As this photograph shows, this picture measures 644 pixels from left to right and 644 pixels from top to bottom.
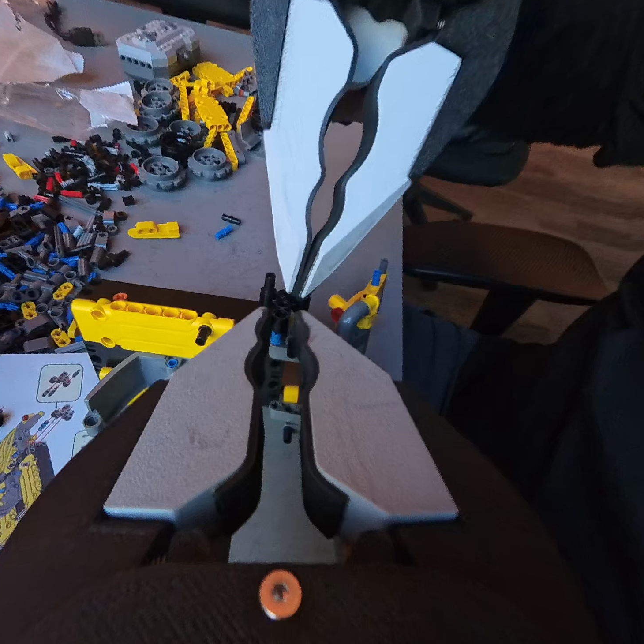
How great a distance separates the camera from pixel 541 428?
0.236m

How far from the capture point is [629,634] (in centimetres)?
16.5

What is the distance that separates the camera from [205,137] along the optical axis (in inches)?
14.13

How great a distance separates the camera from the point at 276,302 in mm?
157

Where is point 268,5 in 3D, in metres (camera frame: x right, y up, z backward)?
(-0.019, 0.105, -0.127)

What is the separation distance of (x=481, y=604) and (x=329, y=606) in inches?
0.84

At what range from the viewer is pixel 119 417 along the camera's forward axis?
7.7 cm

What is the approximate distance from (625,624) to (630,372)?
0.124 metres

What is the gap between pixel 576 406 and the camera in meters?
0.223

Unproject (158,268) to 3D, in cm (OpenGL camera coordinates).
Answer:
(-12.4, 3.9, -25.7)

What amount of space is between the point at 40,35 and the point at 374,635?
1.715ft

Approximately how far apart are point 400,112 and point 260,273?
0.530 ft

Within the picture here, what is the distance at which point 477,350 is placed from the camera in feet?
1.265

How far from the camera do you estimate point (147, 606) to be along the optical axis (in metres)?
0.043

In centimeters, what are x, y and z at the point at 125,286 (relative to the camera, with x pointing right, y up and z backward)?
(-9.4, 1.6, -16.1)

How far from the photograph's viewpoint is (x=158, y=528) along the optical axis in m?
0.057

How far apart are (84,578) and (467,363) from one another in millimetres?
368

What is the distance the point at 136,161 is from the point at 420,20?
286 mm
